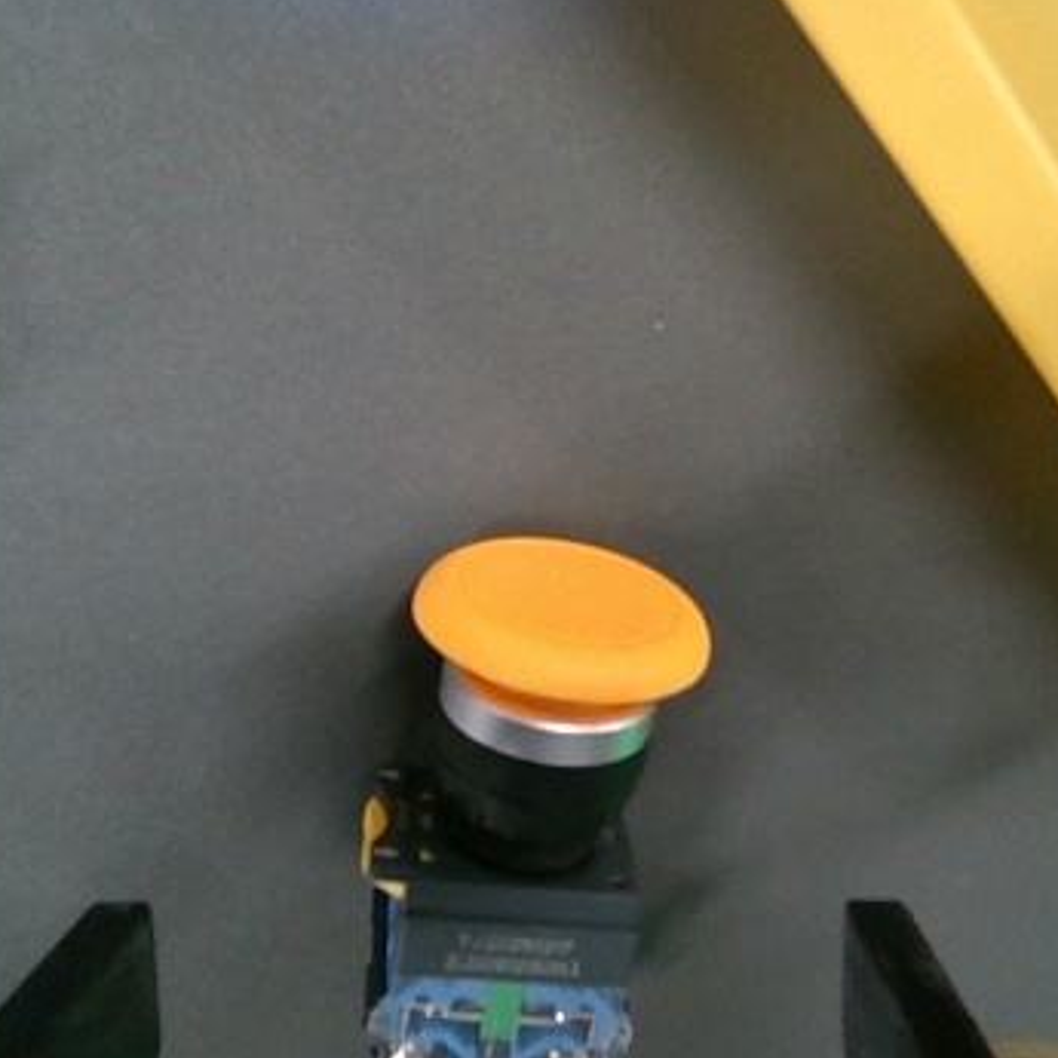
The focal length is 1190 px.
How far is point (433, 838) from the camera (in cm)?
16.3
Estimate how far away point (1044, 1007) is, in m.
0.216
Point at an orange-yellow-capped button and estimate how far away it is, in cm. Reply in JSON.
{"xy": [556, 621], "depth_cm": 15.3}
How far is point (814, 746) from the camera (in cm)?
19.1
